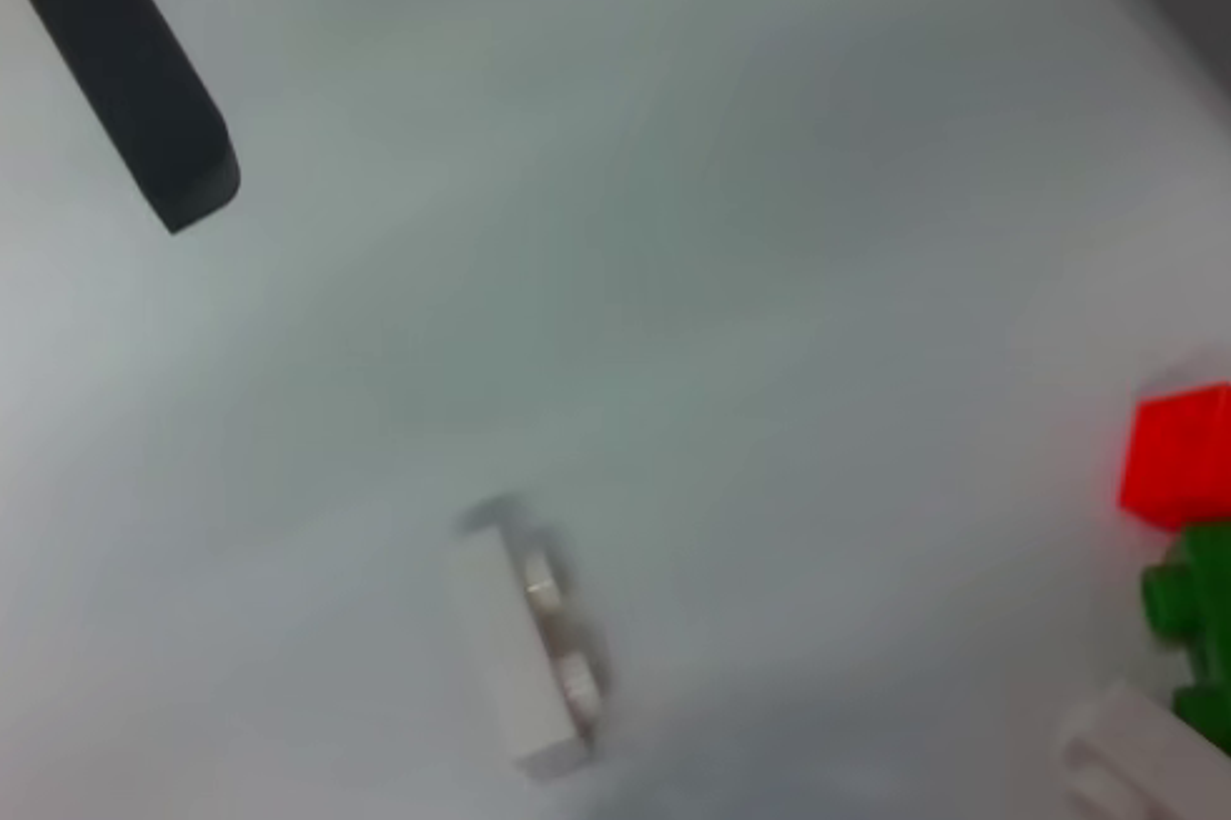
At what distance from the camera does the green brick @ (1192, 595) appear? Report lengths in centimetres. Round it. Around 20 cm.
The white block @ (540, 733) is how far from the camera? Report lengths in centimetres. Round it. Around 20 cm.
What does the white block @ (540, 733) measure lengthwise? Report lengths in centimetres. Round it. Around 3 cm.
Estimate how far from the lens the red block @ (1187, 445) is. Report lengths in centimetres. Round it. Around 20 cm.
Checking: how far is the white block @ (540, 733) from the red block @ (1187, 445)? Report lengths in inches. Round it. Around 4 in.
